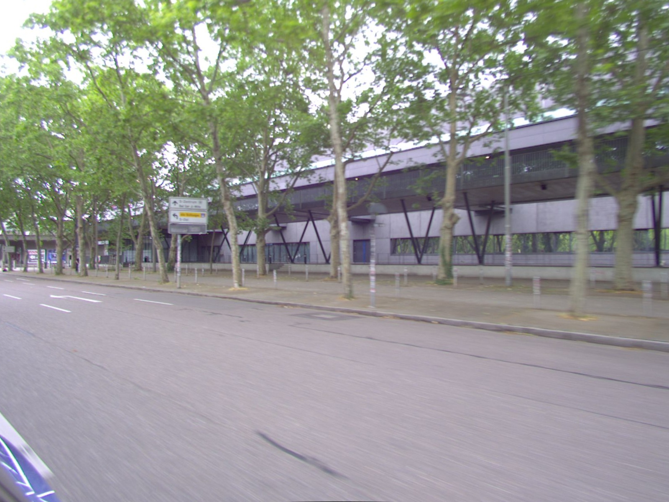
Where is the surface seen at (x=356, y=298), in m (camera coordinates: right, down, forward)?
(0.80, 1.66, 15.17)

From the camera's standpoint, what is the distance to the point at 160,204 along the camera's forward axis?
47.9m

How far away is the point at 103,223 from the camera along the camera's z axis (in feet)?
194

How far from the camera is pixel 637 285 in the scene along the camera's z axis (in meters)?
15.0

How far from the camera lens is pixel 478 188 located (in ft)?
83.3

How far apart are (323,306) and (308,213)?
81.9 feet

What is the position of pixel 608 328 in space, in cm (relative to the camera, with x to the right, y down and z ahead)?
(579, 159, 871)

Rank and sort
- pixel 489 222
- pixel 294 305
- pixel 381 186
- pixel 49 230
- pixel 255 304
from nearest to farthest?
pixel 294 305
pixel 255 304
pixel 381 186
pixel 489 222
pixel 49 230

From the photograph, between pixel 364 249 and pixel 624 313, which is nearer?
pixel 624 313

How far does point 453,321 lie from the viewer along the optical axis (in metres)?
10.3

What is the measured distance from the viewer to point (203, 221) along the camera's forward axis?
883 inches

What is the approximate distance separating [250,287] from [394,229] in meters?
24.7

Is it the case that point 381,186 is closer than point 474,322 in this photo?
No

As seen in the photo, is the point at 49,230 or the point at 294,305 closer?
the point at 294,305

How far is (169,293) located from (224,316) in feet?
35.2

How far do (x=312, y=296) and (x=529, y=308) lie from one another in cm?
827

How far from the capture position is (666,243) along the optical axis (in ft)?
94.7

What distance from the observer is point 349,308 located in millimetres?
13103

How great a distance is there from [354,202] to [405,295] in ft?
53.6

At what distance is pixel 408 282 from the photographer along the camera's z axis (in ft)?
76.9

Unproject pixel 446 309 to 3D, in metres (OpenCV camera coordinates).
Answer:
(3.37, 1.69, 12.45)

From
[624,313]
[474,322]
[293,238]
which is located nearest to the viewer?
[474,322]

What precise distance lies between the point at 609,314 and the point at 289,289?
44.5 ft
